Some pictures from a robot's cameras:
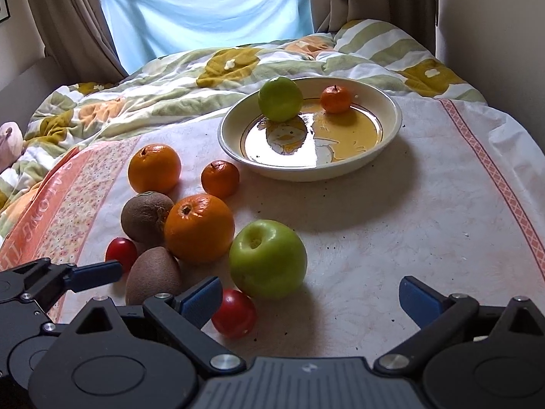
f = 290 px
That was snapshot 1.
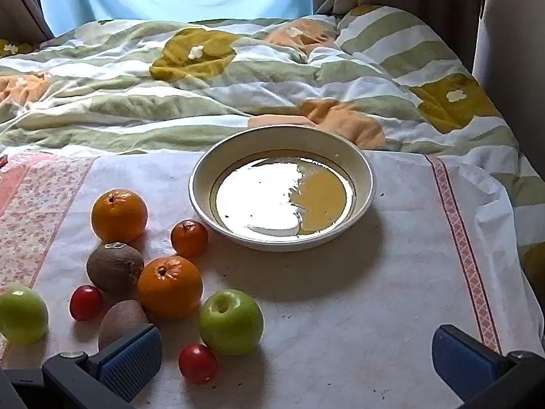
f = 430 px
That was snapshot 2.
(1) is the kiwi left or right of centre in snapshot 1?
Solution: left
